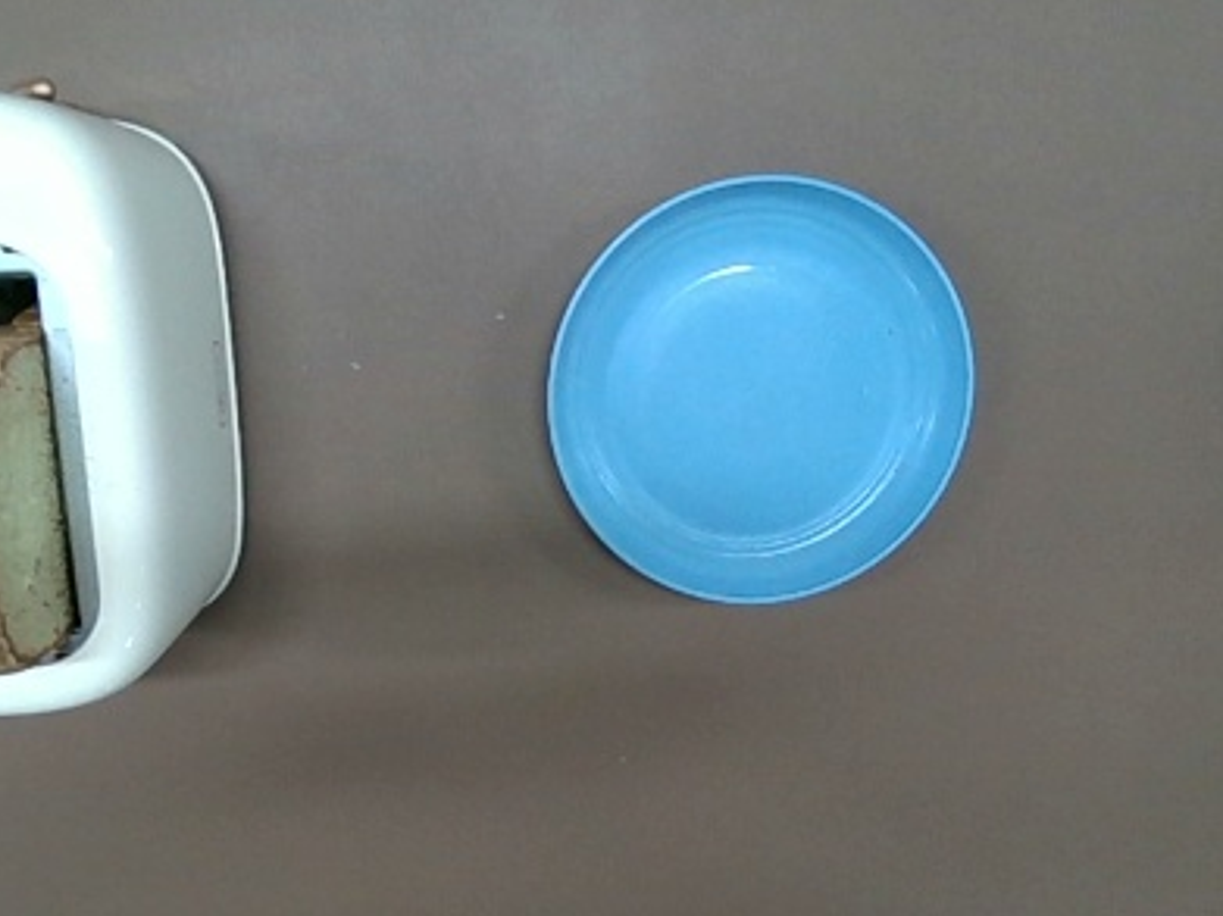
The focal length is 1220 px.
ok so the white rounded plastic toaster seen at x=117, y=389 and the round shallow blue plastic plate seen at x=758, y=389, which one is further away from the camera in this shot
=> the round shallow blue plastic plate
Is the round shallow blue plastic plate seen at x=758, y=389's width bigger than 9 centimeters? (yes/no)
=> yes
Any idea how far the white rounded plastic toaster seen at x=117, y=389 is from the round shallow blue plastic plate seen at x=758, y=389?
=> 0.301 meters
